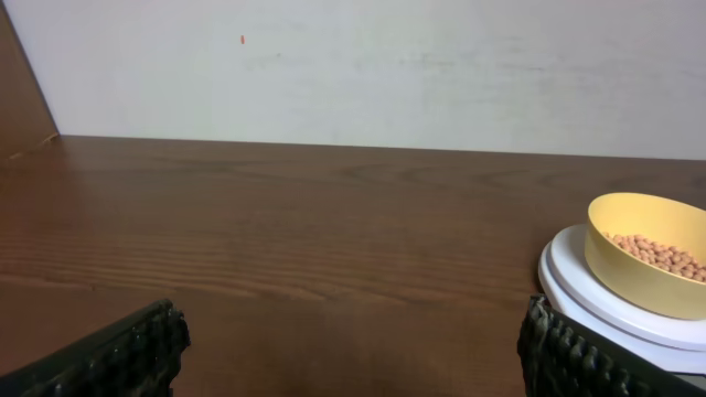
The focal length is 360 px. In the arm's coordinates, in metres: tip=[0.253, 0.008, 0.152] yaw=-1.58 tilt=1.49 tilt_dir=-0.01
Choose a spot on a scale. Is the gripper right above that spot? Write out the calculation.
Scale: at (607, 309)
Spot straight below the gripper: below the image
Error right in the image ≈ 0.196 m
Error up in the image ≈ 0.127 m
Image right, in the arm's axes = (cos(yaw), sin(yaw)) = (cos(-1.58), sin(-1.58)) = (-0.009, -1.000)
Image up, in the arm's axes = (-sin(yaw), cos(yaw)) = (1.000, -0.009)
Move = error right × image right + error up × image up = 0.196 × (-0.009, -1.000) + 0.127 × (1.000, -0.009) = (0.125, -0.197) m
Goal = tip + move = (0.253, 0.008) + (0.125, -0.197) = (0.378, -0.189) m
Length of the move = √(0.125² + (-0.197)²) = 0.233 m
Lined up (within 0.02 m)? 0.233 ≥ 0.02, so no
